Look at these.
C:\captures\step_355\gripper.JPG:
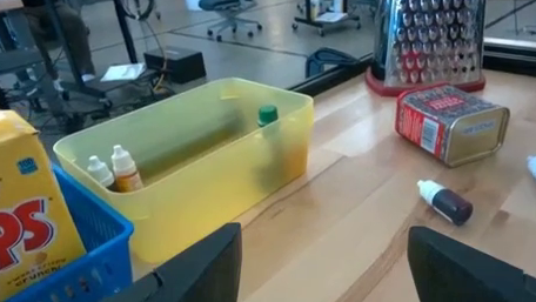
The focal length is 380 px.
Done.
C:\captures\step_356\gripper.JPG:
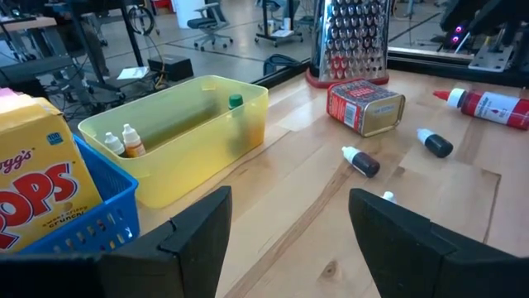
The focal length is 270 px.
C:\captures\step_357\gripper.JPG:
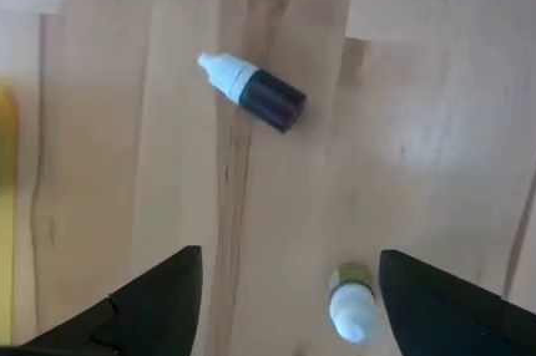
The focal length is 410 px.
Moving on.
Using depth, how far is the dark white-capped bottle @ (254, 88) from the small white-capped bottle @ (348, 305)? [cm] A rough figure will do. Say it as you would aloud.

nine centimetres

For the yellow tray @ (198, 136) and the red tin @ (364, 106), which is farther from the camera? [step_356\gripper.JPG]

the red tin

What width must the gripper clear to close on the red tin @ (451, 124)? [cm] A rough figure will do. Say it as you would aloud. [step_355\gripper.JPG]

ten centimetres

